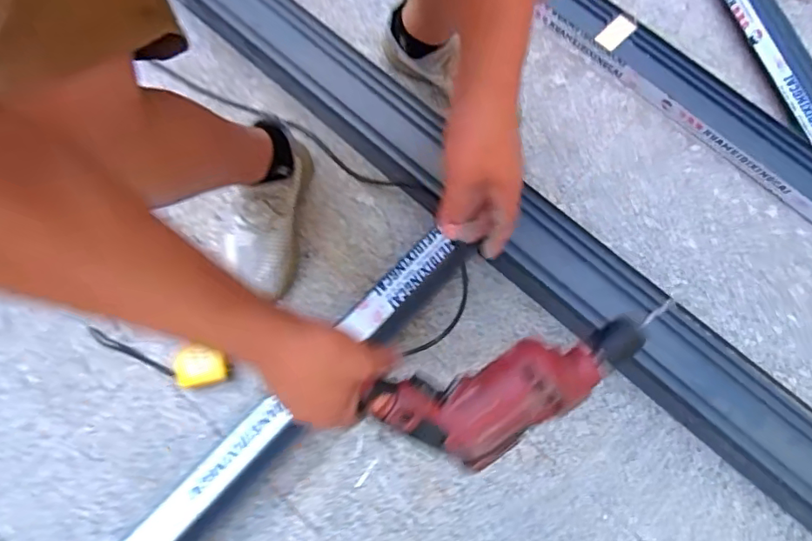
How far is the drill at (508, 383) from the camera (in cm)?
52.8
